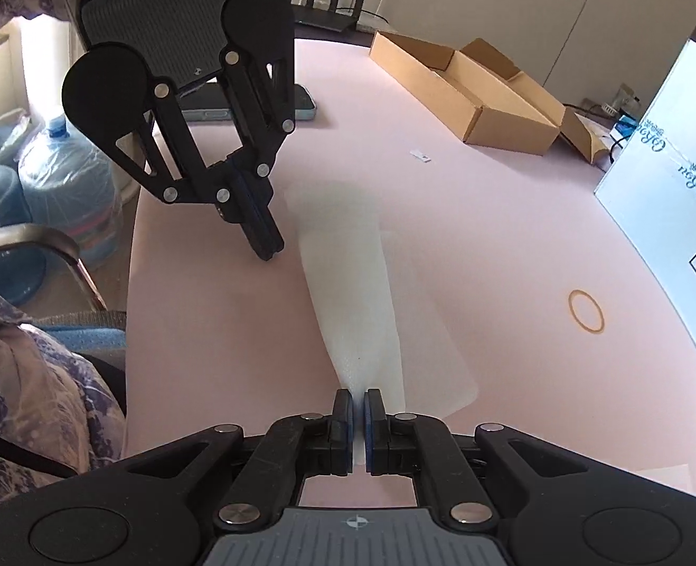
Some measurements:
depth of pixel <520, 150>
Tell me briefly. Its depth is about 469 mm.
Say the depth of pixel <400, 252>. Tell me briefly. Around 264 mm.
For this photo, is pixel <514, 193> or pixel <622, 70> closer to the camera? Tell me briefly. It looks like pixel <514, 193> is nearer.
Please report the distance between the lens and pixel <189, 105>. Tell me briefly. Looks like 311 mm.
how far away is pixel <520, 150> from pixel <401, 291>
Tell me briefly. Straight line: 352 mm.
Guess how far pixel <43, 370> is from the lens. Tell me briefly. 241 mm, roughly.
